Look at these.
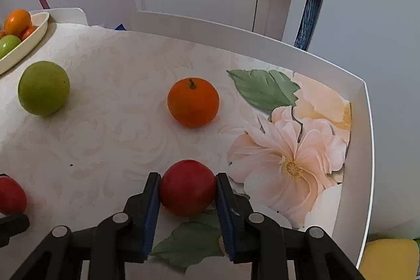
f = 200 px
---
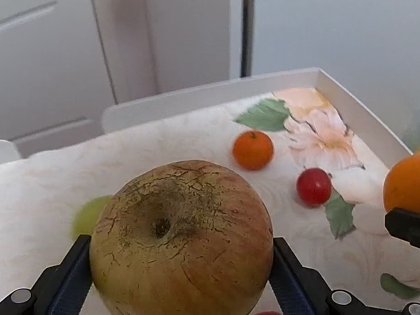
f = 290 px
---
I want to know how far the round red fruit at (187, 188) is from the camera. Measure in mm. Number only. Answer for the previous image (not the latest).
102
